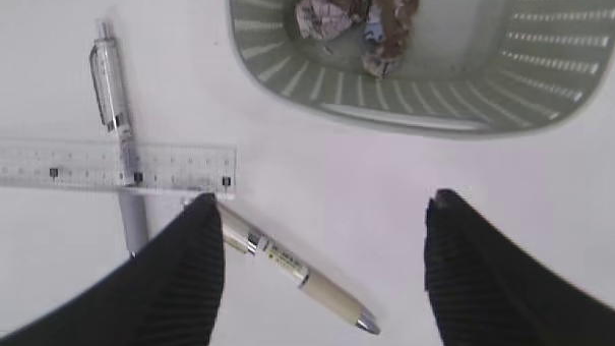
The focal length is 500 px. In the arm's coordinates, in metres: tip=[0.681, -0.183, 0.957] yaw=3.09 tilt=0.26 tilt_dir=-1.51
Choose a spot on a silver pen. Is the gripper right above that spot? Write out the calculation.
Silver pen: pixel (242, 236)
Spot straight below the gripper: (326, 99)
Error right in the image ≈ -0.047 m
Error up in the image ≈ -0.076 m
Image right, in the arm's axes = (cos(yaw), sin(yaw)) = (cos(3.09), sin(3.09)) = (-0.999, 0.052)
Image up, in the arm's axes = (-sin(yaw), cos(yaw)) = (-0.052, -0.999)
Move = error right * image right + error up * image up = -0.047 * (-0.999, 0.052) + (-0.076) * (-0.052, -0.999) = (0.051, 0.073) m
Target = tip + move = (0.681, -0.183) + (0.051, 0.073) = (0.732, -0.110) m
Length of the move = sqrt(0.051^2 + 0.073^2) = 0.089 m
Lined up (within 0.02 m)? 0.089 >= 0.02, so no
